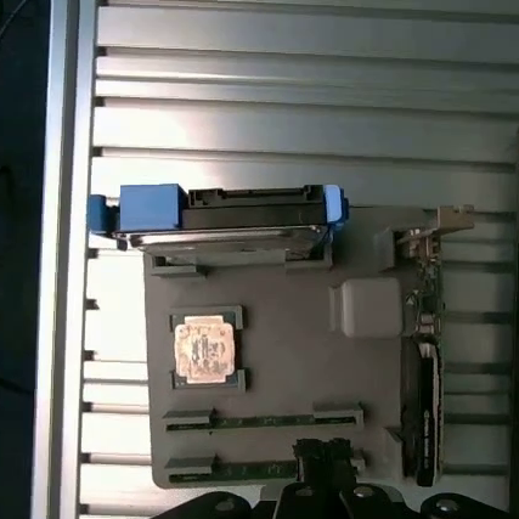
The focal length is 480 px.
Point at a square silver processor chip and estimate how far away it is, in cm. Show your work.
Location: (204, 347)
Endpoints: (203, 317), (206, 383)
Span in pixels = sqrt((206 - 203)**2 + (383 - 317)**2) = 66 px
Physical span ~ 4.9 cm
Distance from the camera = focal length * physical span / span in pixels = 480 * 4.9 / 66 = 35.6 cm
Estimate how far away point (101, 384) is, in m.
0.370
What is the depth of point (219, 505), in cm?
9.8
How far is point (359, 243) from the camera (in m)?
0.364
